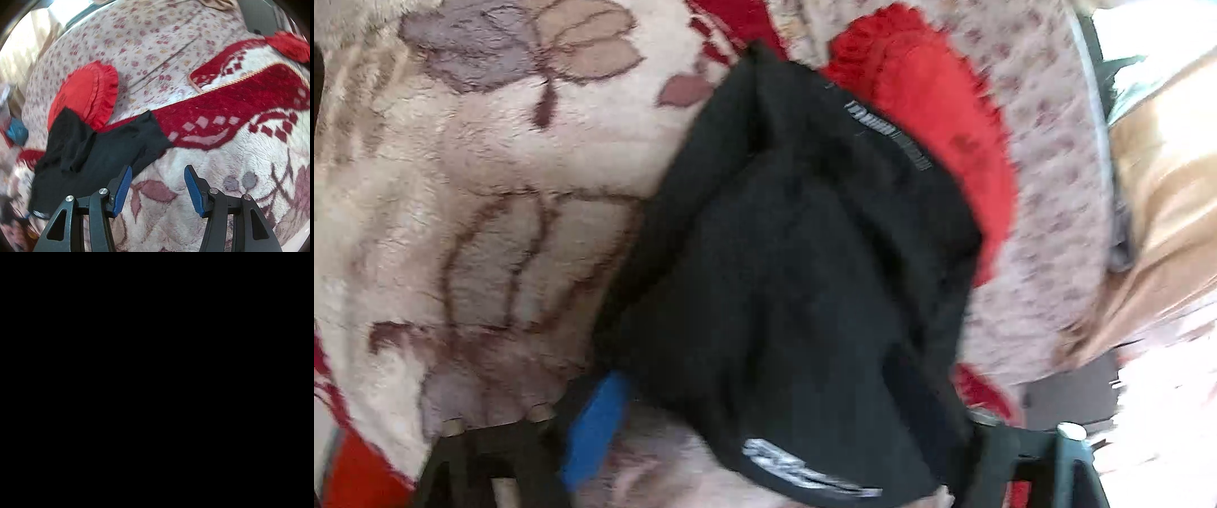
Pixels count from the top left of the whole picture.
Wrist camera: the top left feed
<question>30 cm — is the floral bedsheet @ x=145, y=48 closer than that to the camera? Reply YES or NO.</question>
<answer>NO</answer>
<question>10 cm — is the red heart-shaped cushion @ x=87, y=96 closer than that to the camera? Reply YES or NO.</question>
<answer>NO</answer>
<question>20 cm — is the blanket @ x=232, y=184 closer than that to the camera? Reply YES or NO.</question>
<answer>YES</answer>
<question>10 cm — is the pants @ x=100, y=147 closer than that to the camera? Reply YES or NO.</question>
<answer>NO</answer>
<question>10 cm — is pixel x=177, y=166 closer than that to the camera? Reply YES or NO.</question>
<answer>NO</answer>
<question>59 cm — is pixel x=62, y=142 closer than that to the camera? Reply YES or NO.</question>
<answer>YES</answer>
